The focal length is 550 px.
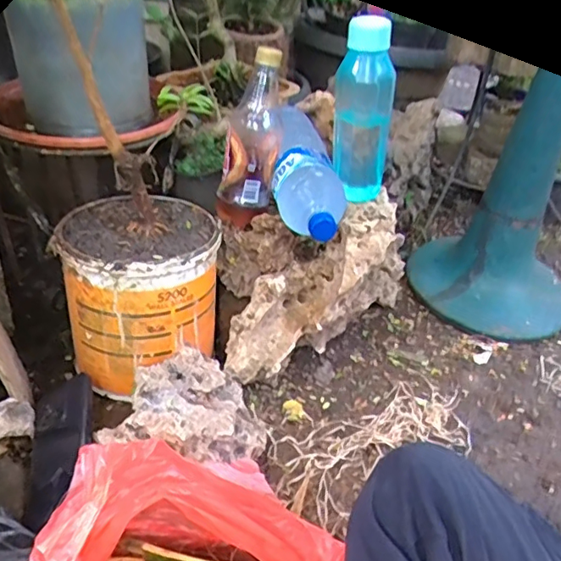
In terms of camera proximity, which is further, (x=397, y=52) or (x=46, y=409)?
(x=397, y=52)

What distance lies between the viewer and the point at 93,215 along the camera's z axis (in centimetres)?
66.3

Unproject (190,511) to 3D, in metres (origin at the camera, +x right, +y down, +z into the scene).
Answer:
(-0.074, 0.189, 0.445)

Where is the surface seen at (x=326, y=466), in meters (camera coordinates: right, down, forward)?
(0.055, 0.221, 0.647)

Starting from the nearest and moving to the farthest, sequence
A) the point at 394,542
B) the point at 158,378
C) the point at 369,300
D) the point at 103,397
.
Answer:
the point at 394,542 → the point at 158,378 → the point at 103,397 → the point at 369,300

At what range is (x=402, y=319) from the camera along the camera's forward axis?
925 millimetres

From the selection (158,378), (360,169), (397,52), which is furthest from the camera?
(397,52)

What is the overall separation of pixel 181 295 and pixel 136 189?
123 millimetres

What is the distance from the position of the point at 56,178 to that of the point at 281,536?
28.76 inches

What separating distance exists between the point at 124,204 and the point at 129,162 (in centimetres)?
15.0

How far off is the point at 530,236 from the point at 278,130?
49.9 cm

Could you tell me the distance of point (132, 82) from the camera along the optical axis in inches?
25.89

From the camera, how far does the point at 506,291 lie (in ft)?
2.988

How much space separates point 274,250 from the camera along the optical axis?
70.2cm

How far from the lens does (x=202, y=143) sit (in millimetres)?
754

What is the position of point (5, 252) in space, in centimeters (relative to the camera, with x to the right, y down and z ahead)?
(-43.7, -4.5, 87.2)

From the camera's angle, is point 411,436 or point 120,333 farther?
point 411,436

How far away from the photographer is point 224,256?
748mm

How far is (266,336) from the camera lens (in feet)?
2.307

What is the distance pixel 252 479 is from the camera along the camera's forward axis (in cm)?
47.2

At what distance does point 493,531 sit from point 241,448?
0.895ft

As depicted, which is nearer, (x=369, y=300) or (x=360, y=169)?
(x=360, y=169)

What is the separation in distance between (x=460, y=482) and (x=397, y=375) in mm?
384
